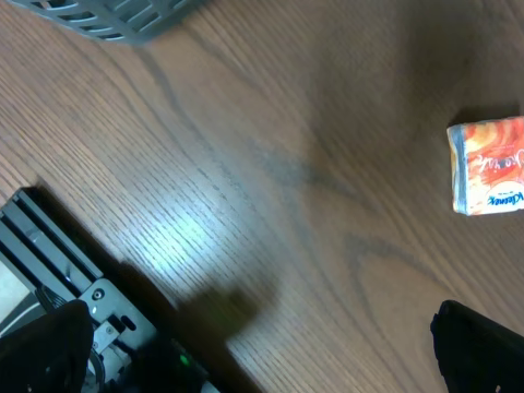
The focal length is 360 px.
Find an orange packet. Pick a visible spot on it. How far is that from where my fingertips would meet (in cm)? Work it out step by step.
Where the fingertips would meet: at (255, 322), depth ≈ 9.5 cm
Orange packet: at (488, 142), depth ≈ 26.9 cm
Forward = object depth − fingertip depth = 26.9 − 9.5 = 17.4 cm
Right of the fingertips ≈ 17.6 cm
Down from the fingertips ≈ -7.6 cm
Total distance = √(forward² + right² + down²) = √(17.4² + 17.6² + (-7.6)²) = 25.9 cm
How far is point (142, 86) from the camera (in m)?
0.312
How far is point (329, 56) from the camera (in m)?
0.302
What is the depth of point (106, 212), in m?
0.322
